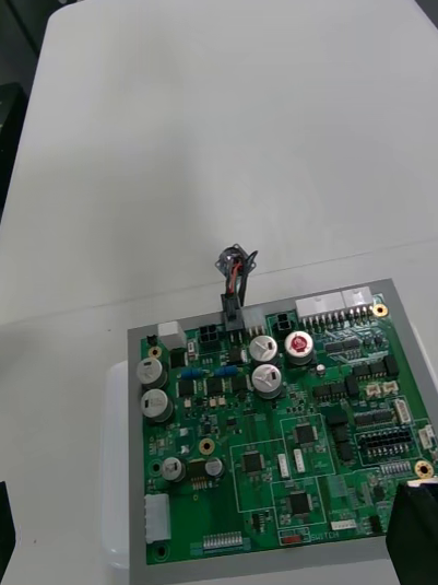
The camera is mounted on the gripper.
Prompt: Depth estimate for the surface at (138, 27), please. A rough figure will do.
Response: 89 cm.

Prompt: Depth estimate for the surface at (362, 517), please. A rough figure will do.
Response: 23 cm.

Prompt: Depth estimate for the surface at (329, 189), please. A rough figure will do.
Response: 54 cm.

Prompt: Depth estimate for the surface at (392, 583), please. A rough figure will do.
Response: 33 cm.

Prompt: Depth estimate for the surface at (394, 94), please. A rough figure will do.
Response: 62 cm.

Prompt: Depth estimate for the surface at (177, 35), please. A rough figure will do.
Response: 84 cm.

